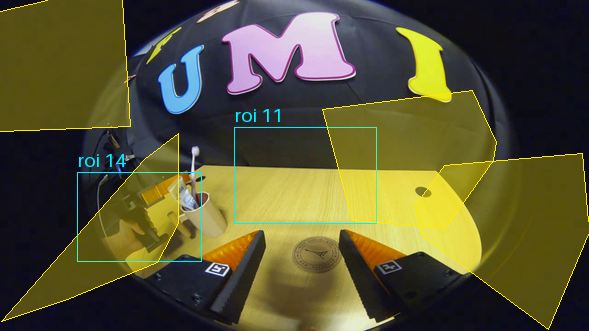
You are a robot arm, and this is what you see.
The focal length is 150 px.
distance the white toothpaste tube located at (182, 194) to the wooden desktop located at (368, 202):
42 centimetres
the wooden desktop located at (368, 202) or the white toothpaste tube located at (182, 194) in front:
The white toothpaste tube
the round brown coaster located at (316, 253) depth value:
22 centimetres
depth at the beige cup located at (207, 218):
25 centimetres
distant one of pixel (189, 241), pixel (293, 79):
Pixel (293, 79)
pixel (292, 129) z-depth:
43 centimetres
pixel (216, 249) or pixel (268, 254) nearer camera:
Pixel (216, 249)
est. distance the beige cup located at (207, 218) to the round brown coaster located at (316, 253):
23 centimetres
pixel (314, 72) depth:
30 centimetres
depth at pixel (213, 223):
26 centimetres
